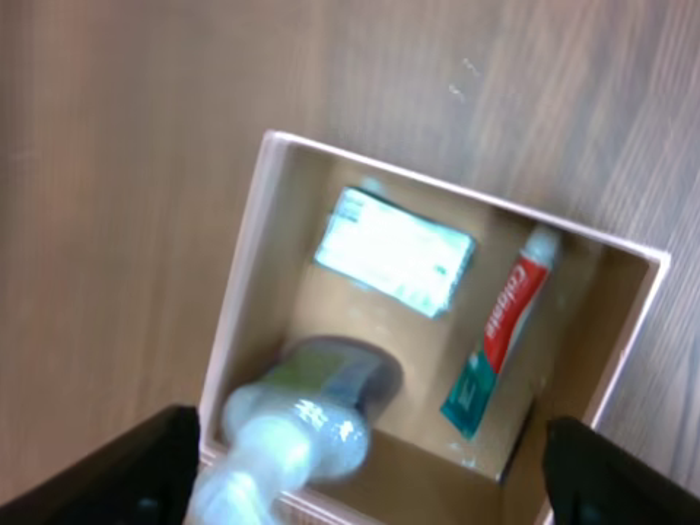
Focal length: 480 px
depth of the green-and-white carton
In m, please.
about 0.292 metres
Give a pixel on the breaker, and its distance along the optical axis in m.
I can't spot any breaker.
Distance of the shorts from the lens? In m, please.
I don't see the shorts anywhere in the frame.
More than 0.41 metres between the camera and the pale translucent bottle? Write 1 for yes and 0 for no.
0
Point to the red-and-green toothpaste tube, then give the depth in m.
column 502, row 328, 0.306 metres
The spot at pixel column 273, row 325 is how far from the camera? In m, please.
about 0.319 metres
